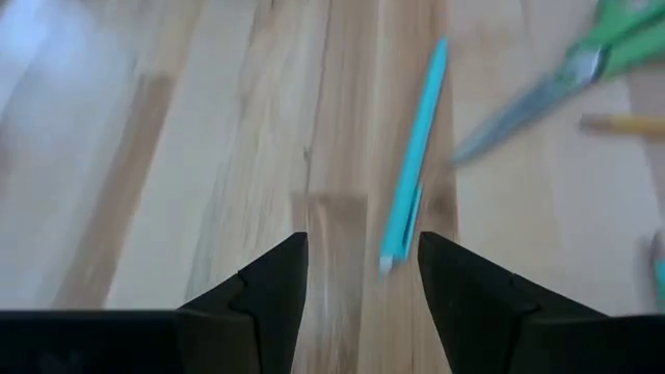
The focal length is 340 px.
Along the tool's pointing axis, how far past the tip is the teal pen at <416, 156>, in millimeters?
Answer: That'd be 74 mm.
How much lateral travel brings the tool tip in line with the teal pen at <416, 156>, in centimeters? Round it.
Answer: Best guess: 3 cm to the right.
